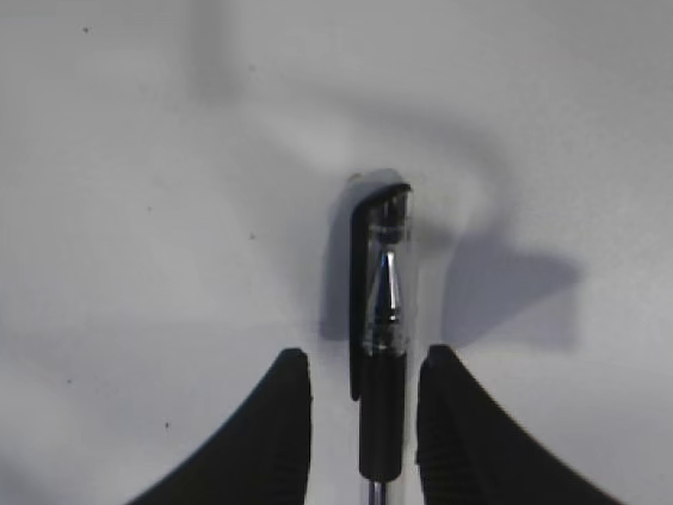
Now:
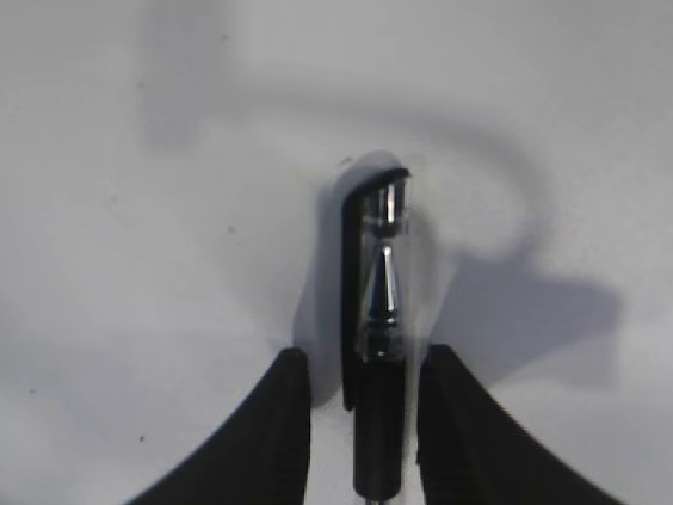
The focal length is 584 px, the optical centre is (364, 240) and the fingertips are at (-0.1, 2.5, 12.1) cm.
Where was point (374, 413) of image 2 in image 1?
[377, 401]
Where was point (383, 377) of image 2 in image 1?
[385, 370]
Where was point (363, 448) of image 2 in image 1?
[367, 435]
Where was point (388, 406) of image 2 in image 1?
[390, 395]
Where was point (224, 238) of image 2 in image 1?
[249, 243]
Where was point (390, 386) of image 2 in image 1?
[392, 378]
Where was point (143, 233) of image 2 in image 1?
[176, 235]
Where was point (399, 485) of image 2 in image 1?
[400, 469]
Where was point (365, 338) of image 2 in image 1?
[371, 334]
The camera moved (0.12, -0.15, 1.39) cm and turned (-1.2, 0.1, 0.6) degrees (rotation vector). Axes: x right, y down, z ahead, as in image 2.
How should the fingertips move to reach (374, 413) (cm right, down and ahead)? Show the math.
Match in image 1: (377, 401)
Lens distortion: small
With the camera's turn undone = (377, 401) rotated by (1.2, -0.1, -0.6) degrees = (378, 388)
Shift in y = 388 − 413 = -25 px
Pixels from centre = 388 − 240 = 148 px
Depth = (focal length × move down − pixels from centre × move ahead) / shift = (584 × (-0.15) − 148 × 1.39) / (-25) = (-87.6 − 205.72) / (-25) = -293.32 / (-25) = 11.7 cm
Right of the camera = (x − centre x) × depth / focal length = (374 − 364) × 11.7 / 584 = 0.2 cm
Down from the camera = (y − centre y) × depth / focal length = (413 − 240) × 11.7 / 584 = 3.5 cm
Offset = (right, down, depth) − fingertips = (0.2, 3.5, 11.7) − (-0.1, 2.5, 12.1) = (0.3, 1.0, -0.4) cm
Between the fingers? yes
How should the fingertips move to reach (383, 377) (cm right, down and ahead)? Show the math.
Match in image 1: (385, 370)
Lens distortion: small
With the camera's turn undone = (385, 370) rotated by (1.2, -0.1, -0.6) degrees = (385, 357)
Shift in y = 357 − 377 = -20 px
Pixels from centre = 357 − 240 = 117 px
Depth = (focal length × move down − pixels from centre × move ahead) / shift = (584 × (-0.15) − 117 × 1.39) / (-20) = (-87.6 − 162.63) / (-20) = -250.23 / (-20) = 12.5 cm
Right of the camera = (x − centre x) × depth / focal length = (383 − 364) × 12.5 / 584 = 0.4 cm
Down from the camera = (y − centre y) × depth / focal length = (377 − 240) × 12.5 / 584 = 2.9 cm
Offset = (right, down, depth) − fingertips = (0.4, 2.9, 12.5) − (-0.1, 2.5, 12.1) = (0.5, 0.4, 0.4) cm
Between the fingers? yes
